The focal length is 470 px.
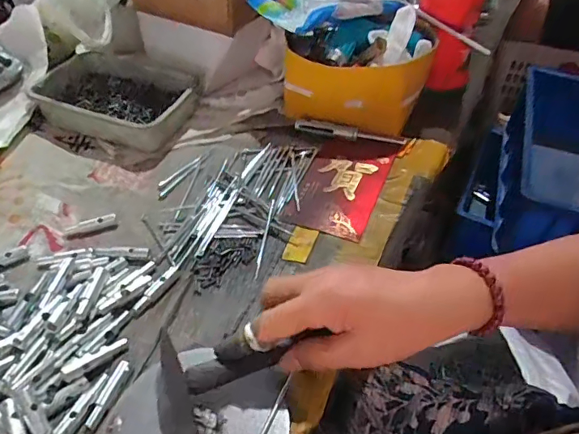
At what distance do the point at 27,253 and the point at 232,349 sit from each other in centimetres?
25.0

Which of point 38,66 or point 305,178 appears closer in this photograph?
point 305,178

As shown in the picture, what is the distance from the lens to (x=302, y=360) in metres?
0.336

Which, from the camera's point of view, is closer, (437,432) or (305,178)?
(437,432)

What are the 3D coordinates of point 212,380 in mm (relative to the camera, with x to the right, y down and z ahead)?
(-55, 117, 342)

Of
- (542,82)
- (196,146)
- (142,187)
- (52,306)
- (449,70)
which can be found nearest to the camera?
(52,306)

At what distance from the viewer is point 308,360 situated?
0.335 metres

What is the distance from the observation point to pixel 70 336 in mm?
389

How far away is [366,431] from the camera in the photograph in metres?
0.467

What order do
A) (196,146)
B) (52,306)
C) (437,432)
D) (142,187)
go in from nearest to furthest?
(52,306) < (437,432) < (142,187) < (196,146)

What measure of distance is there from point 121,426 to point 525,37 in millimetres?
1544

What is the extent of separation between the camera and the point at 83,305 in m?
0.404

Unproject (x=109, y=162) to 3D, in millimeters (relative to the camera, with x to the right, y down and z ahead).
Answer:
(-207, -63, 559)

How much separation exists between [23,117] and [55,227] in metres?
0.169

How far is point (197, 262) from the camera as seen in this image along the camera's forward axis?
451 mm

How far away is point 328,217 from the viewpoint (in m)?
0.491

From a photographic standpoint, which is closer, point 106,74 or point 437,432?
point 437,432

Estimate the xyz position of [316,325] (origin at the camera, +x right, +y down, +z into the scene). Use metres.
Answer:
(0.019, 0.074, 0.324)

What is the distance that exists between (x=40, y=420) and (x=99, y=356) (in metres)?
0.056

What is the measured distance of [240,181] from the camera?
1.741 feet

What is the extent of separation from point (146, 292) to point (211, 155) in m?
0.206

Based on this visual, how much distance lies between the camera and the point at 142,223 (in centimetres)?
49.4

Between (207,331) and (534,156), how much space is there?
0.922 meters
